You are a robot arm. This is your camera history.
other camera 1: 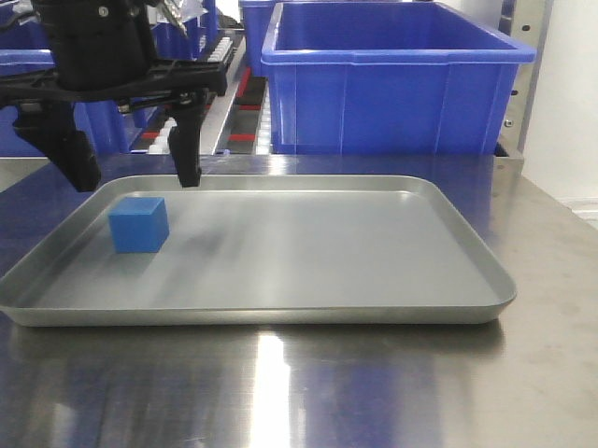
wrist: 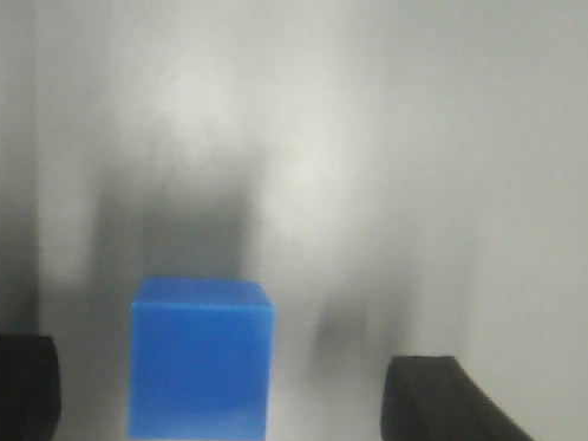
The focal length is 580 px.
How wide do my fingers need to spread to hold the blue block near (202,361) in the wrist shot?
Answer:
3.3 centimeters
